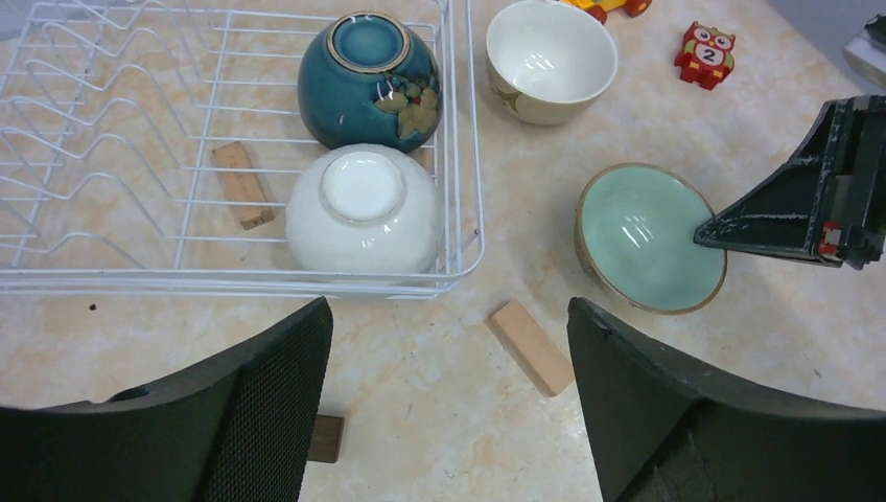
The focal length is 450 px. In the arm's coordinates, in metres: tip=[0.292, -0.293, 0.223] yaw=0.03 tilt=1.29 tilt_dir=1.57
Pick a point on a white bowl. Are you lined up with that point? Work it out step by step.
White bowl: pixel (364, 208)
Going straight down, the gripper lands at: (425, 390)
Error right in the picture ≈ -0.044 m
Error up in the picture ≈ 0.098 m
Picture right, in the arm's axes = (cos(yaw), sin(yaw)) = (cos(0.03), sin(0.03)) = (1.000, 0.030)
Picture up, in the arm's axes = (-sin(yaw), cos(yaw)) = (-0.030, 1.000)
Move = error right × picture right + error up × picture up = -0.044 × (1.000, 0.030) + 0.098 × (-0.030, 1.000) = (-0.047, 0.097) m
Target = tip + move = (0.292, -0.293) + (-0.047, 0.097) = (0.245, -0.196) m
Distance to move = √((-0.047)² + 0.097²) = 0.108 m
Lined up (within 0.02 m)? 0.108 ≥ 0.02, so no
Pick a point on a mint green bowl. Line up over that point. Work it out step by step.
Mint green bowl: pixel (644, 209)
Going straight down, the gripper lands at: (425, 390)
Error right in the picture ≈ 0.172 m
Error up in the picture ≈ 0.137 m
Picture right, in the arm's axes = (cos(yaw), sin(yaw)) = (cos(0.03), sin(0.03)) = (1.000, 0.030)
Picture up, in the arm's axes = (-sin(yaw), cos(yaw)) = (-0.030, 1.000)
Move = error right × picture right + error up × picture up = 0.172 × (1.000, 0.030) + 0.137 × (-0.030, 1.000) = (0.168, 0.142) m
Target = tip + move = (0.292, -0.293) + (0.168, 0.142) = (0.460, -0.151) m
Distance to move = √(0.168² + 0.142²) = 0.220 m
Lined up already (within 0.02 m)? 0.220 ≥ 0.02, so no
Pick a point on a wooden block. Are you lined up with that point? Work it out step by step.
Wooden block: pixel (542, 361)
Going straight down, the gripper lands at: (425, 390)
Error right in the picture ≈ 0.087 m
Error up in the picture ≈ 0.020 m
Picture right, in the arm's axes = (cos(yaw), sin(yaw)) = (cos(0.03), sin(0.03)) = (1.000, 0.030)
Picture up, in the arm's axes = (-sin(yaw), cos(yaw)) = (-0.030, 1.000)
Move = error right × picture right + error up × picture up = 0.087 × (1.000, 0.030) + 0.020 × (-0.030, 1.000) = (0.086, 0.023) m
Target = tip + move = (0.292, -0.293) + (0.086, 0.023) = (0.378, -0.270) m
Distance to move = √(0.086² + 0.023²) = 0.089 m
Lined up (within 0.02 m)? 0.089 ≥ 0.02, so no
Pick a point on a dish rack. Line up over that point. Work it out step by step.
Dish rack: pixel (152, 81)
Going straight down, the gripper lands at: (425, 390)
Error right in the picture ≈ -0.258 m
Error up in the picture ≈ 0.269 m
Picture right, in the arm's axes = (cos(yaw), sin(yaw)) = (cos(0.03), sin(0.03)) = (1.000, 0.030)
Picture up, in the arm's axes = (-sin(yaw), cos(yaw)) = (-0.030, 1.000)
Move = error right × picture right + error up × picture up = -0.258 × (1.000, 0.030) + 0.269 × (-0.030, 1.000) = (-0.266, 0.261) m
Target = tip + move = (0.292, -0.293) + (-0.266, 0.261) = (0.026, -0.032) m
Distance to move = √((-0.266)² + 0.261²) = 0.373 m
Lined up already (within 0.02 m)? 0.373 ≥ 0.02, so no
